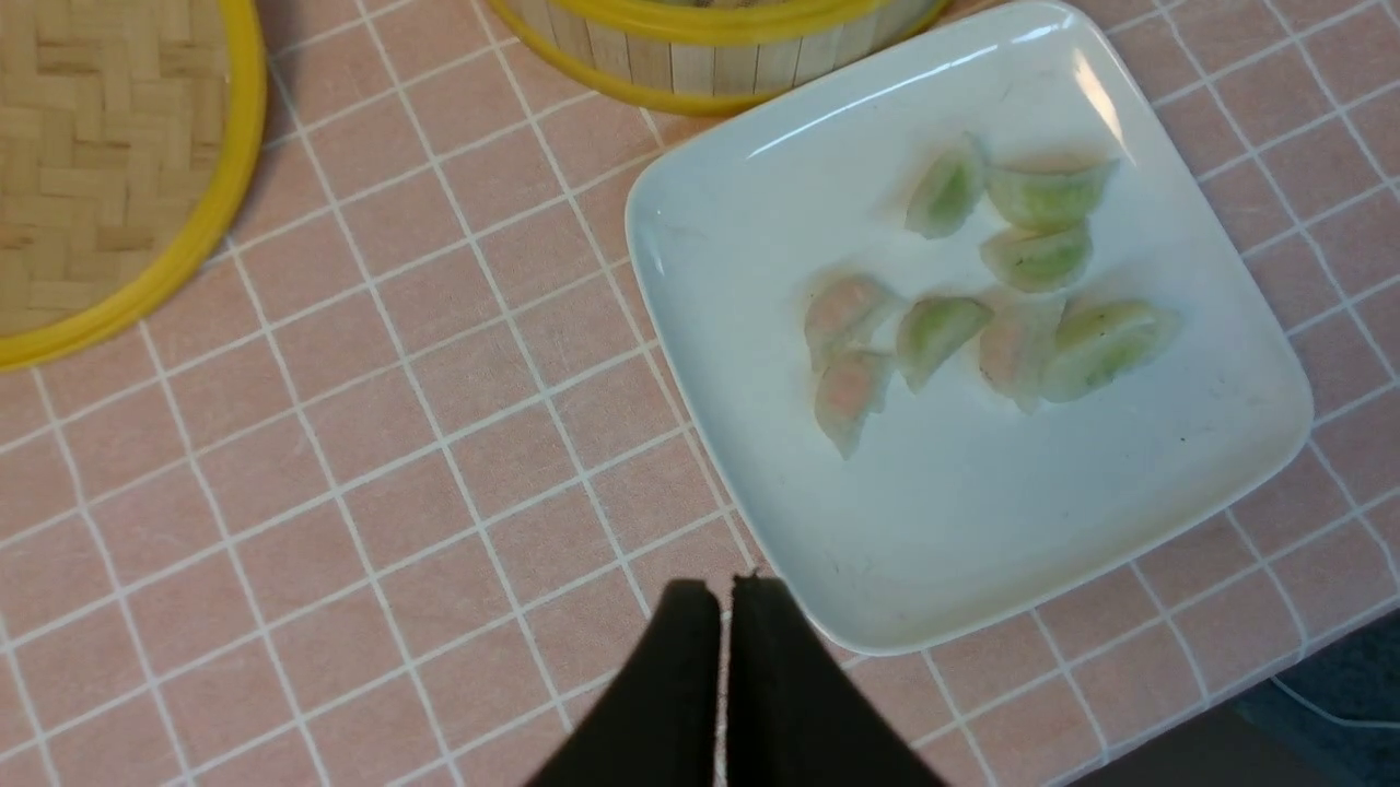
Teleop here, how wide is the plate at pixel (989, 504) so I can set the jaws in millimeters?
around 236 mm
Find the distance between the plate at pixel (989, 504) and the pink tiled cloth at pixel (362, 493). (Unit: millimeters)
around 260 mm
